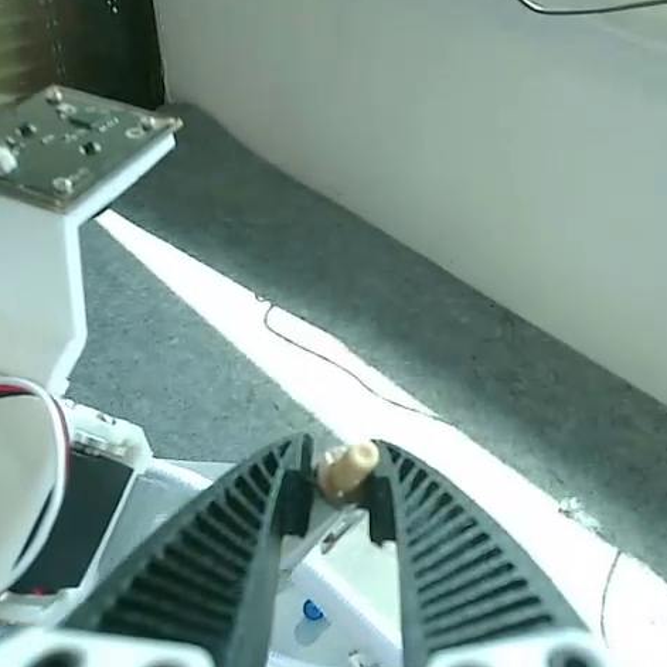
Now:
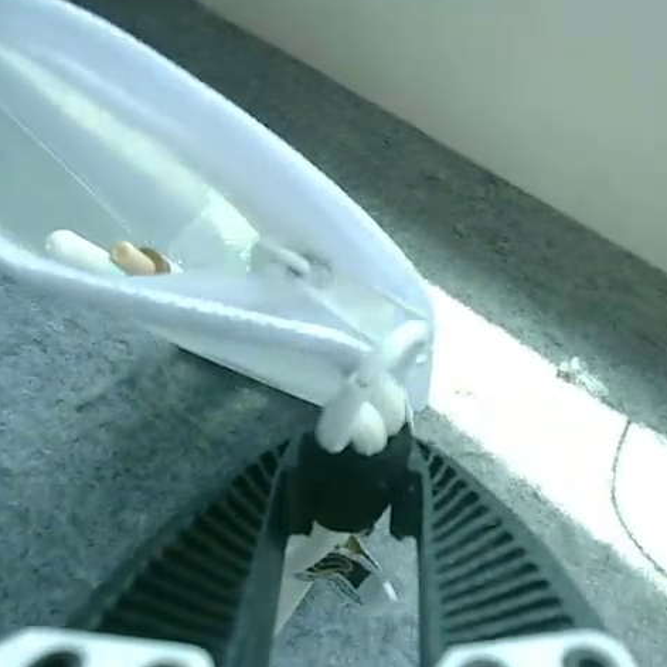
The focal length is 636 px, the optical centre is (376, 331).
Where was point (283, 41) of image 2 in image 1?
[329, 192]
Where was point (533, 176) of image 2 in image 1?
[543, 316]
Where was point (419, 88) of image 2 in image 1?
[444, 240]
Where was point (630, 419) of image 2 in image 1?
[620, 550]
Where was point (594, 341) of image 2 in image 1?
[592, 477]
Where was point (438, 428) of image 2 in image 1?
hidden
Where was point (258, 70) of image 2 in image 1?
[308, 222]
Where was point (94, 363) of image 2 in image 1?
hidden
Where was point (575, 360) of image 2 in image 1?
[575, 499]
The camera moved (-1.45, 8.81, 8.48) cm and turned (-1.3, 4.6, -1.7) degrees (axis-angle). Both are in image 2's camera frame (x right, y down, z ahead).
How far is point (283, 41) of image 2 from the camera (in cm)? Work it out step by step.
Match in image 1: (329, 192)
Lens distortion: small
Corrected for the turn = (329, 192) rotated by (1.3, -4.6, 1.7) degrees = (281, 173)
Shift in y = 173 - 41 = 132 px
Pixels from centre = 173 - 331 = -158 px
Depth = (focal length * move down - pixels from centre * move ahead) / shift = (636 * 8.81 - (-158) * 8.48) / 132 = (5603.16 - (-1339.84)) / 132 = 6943 / 132 = 52.6 cm
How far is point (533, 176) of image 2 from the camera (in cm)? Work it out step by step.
Match in image 1: (543, 316)
Lens distortion: small
Corrected for the turn = (543, 316) rotated by (1.3, -4.6, 1.7) degrees = (490, 306)
Shift in y = 306 - 176 = 130 px
Pixels from centre = 306 - 331 = -25 px
Depth = (focal length * move down - pixels from centre * move ahead) / shift = (636 * 8.81 - (-25) * 8.48) / 130 = (5603.16 - (-212)) / 130 = 5815.16 / 130 = 44.7 cm
